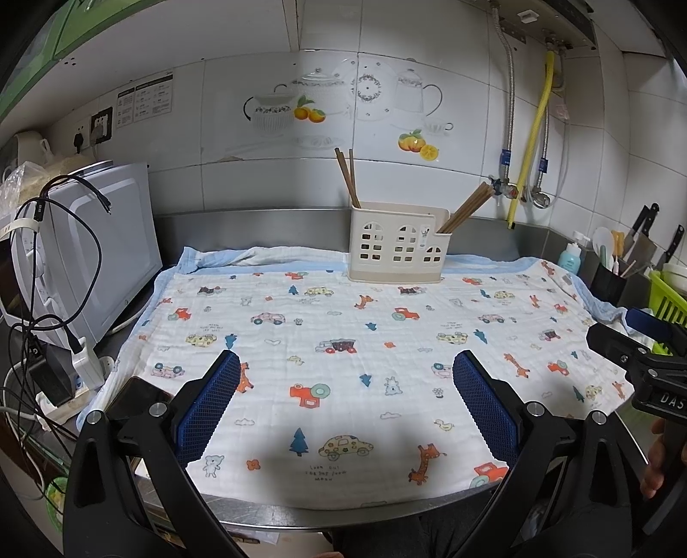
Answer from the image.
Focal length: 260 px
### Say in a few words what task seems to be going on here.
Sorting chopsticks into a holder

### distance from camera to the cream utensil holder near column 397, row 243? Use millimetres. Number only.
469

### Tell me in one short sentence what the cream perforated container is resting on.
The cream perforated container is on the patterned cloth.

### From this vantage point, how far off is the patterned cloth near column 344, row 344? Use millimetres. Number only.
352

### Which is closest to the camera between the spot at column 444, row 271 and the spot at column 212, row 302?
spot at column 212, row 302

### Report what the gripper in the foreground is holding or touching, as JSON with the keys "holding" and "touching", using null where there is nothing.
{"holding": null, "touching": null}

